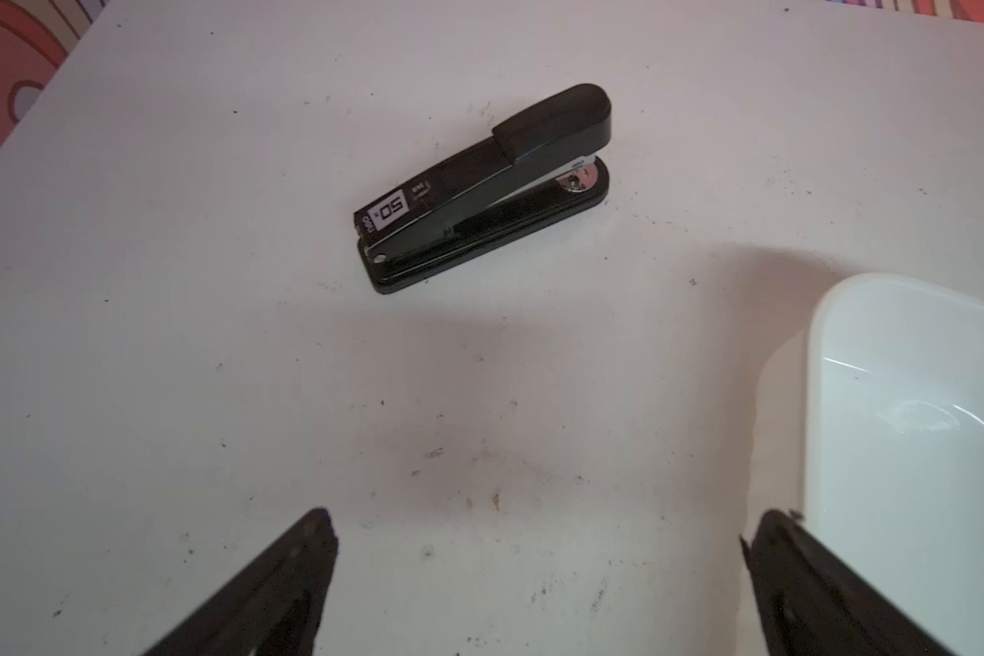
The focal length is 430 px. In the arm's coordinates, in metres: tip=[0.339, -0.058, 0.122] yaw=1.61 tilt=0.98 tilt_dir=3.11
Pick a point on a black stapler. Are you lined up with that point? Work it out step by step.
Black stapler: at (528, 176)
Where the gripper would land if it went straight down: (516, 541)
Offset right in the picture: about 0.000 m
Offset up in the picture: about 0.159 m
Picture right, in the arm's axes = (cos(yaw), sin(yaw)) = (cos(1.61), sin(1.61)) = (-0.039, 0.999)
Picture up, in the arm's axes = (-sin(yaw), cos(yaw)) = (-0.999, -0.039)
Move = offset right * picture right + offset up * picture up = 0.000 * (-0.039, 0.999) + 0.159 * (-0.999, -0.039) = (-0.159, -0.006) m
New position = tip + move = (0.339, -0.058) + (-0.159, -0.006) = (0.180, -0.064) m
Length of the move = sqrt((-0.159)^2 + (-0.006)^2) = 0.159 m
Lined up (within 0.02 m)? 0.159 >= 0.02, so no
